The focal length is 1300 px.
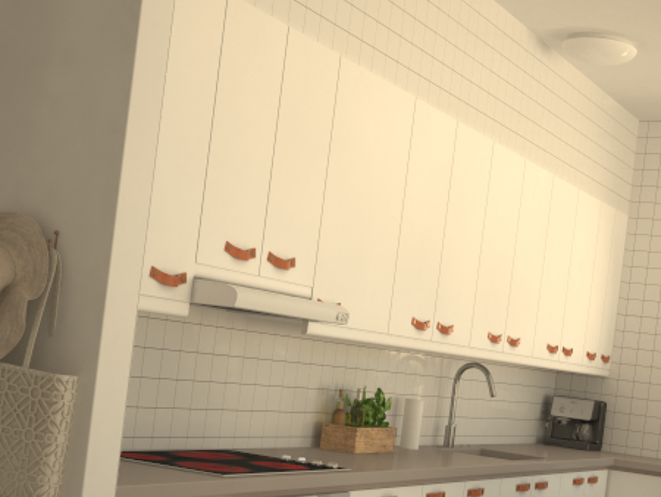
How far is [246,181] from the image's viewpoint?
4.09 metres

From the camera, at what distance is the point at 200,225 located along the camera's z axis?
3.90 metres

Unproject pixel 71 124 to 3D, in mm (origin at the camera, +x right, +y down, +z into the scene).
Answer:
(-609, -289, 3223)

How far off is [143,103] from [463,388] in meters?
3.63

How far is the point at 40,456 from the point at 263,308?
1.04m

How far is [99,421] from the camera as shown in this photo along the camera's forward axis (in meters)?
3.11

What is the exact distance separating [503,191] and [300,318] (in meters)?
1.97

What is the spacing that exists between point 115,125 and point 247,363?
1767 millimetres

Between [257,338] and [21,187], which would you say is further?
[257,338]

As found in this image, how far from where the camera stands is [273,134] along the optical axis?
421 centimetres

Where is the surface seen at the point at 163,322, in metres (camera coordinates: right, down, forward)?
(-0.54, 0.24, 4.32)

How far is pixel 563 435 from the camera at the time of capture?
751cm

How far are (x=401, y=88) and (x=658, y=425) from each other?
332cm

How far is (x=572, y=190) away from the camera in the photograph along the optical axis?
670 centimetres

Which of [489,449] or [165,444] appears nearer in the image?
[165,444]

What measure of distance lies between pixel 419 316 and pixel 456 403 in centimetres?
112

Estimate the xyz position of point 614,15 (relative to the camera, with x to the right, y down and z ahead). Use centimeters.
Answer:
(122, -100, 561)

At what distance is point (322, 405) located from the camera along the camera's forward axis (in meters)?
5.26

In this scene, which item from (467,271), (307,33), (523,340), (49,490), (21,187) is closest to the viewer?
(49,490)

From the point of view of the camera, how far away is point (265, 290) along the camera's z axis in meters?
4.23

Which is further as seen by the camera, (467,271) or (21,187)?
(467,271)

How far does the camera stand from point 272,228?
13.9ft

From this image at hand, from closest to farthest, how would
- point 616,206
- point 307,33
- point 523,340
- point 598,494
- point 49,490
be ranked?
point 49,490 < point 307,33 < point 523,340 < point 598,494 < point 616,206
